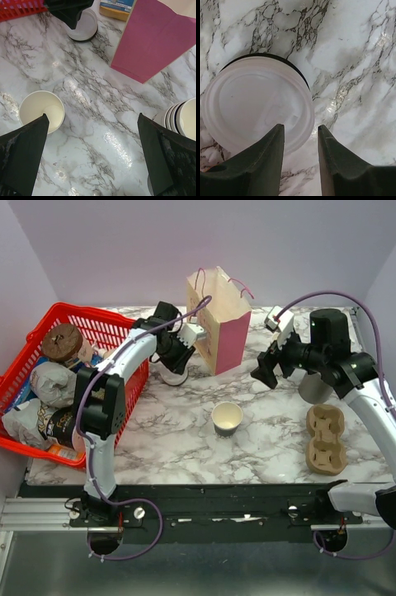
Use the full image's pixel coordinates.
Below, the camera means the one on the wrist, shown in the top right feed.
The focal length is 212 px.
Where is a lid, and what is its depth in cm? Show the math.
Location: (259, 103)
Endpoints: (201, 104), (312, 104)
Size in the image = 312 - 201 = 111 px
Real size: about 9.0 cm
Distance from the camera = focal length * real size / size in the image = 212 * 9.0 / 111 = 17.2 cm
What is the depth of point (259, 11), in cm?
19.1
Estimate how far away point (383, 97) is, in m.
0.230
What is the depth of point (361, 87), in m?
0.224
